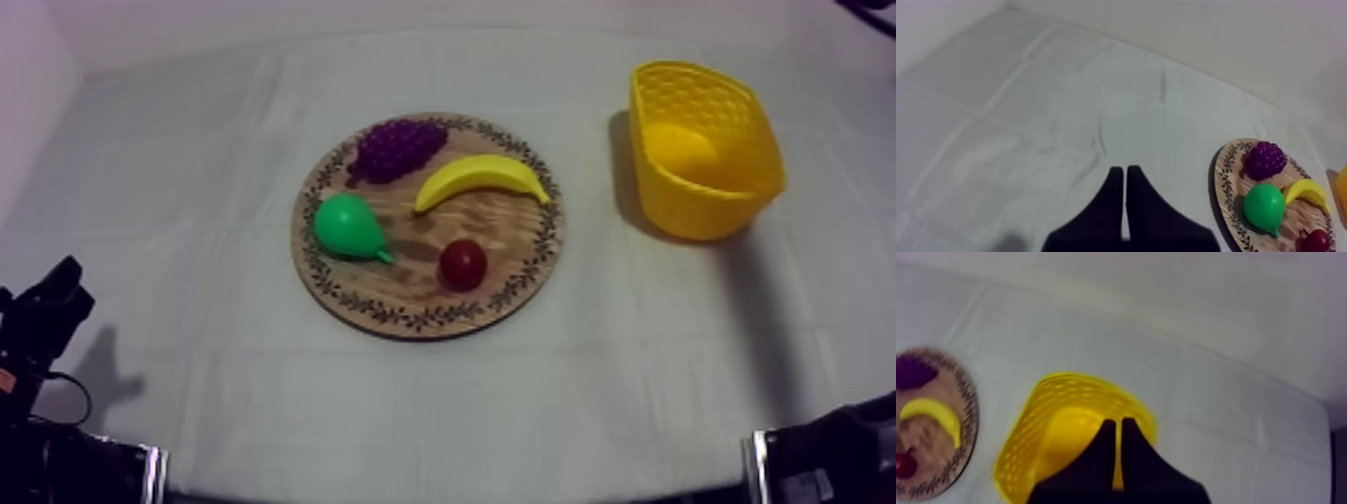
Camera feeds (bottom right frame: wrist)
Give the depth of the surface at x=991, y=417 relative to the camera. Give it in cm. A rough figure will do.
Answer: Depth: 40 cm.
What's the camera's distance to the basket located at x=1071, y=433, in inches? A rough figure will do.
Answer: Somewhere near 17 in.
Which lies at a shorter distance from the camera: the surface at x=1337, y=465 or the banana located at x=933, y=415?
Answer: It's the banana located at x=933, y=415.
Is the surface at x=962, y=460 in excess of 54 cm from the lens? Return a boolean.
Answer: false
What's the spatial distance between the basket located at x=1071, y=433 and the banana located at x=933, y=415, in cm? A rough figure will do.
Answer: I'd say 26 cm.
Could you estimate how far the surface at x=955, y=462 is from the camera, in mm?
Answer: Looks like 342 mm.
